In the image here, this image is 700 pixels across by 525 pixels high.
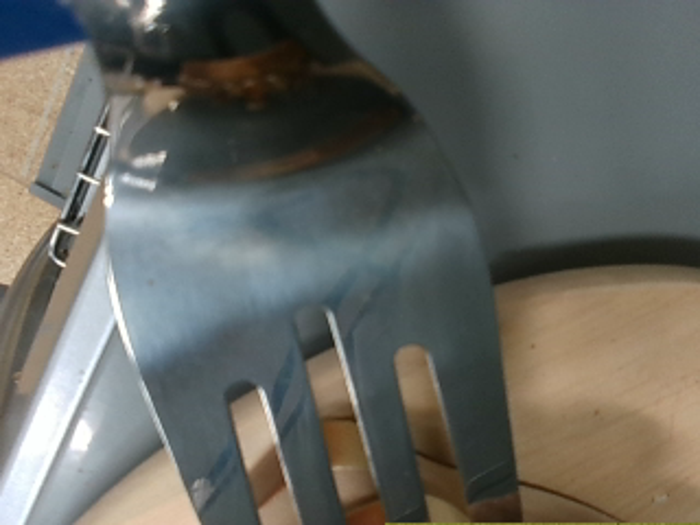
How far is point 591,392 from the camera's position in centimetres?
12.7

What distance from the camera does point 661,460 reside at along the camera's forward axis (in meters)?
0.135

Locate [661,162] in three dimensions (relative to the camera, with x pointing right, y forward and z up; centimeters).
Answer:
(5.7, 12.9, 1.8)

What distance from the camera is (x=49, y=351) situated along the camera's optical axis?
14.4cm

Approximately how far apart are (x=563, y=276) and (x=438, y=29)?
50 millimetres

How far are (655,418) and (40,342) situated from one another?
13.4cm

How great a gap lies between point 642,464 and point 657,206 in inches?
2.03

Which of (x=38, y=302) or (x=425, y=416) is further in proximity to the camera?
(x=38, y=302)

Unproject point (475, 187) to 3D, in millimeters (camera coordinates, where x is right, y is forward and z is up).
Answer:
(22, 128, 14)

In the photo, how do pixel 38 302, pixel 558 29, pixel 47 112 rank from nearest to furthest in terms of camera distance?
pixel 558 29
pixel 38 302
pixel 47 112

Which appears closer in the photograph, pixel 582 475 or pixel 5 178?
pixel 582 475

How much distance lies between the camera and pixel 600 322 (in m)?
0.122

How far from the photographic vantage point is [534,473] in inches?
5.28

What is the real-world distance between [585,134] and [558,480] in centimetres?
6.8

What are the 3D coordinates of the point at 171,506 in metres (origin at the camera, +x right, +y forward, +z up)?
(-0.037, 0.131, -0.048)

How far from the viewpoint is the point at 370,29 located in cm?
11.6

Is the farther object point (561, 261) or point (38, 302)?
point (38, 302)

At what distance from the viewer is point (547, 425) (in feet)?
0.425

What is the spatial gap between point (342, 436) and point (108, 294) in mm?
57

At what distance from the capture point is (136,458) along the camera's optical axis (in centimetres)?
14.7

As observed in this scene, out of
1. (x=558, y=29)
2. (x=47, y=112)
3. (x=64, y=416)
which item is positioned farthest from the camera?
(x=47, y=112)

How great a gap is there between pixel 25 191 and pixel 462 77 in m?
0.323

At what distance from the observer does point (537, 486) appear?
0.134 metres
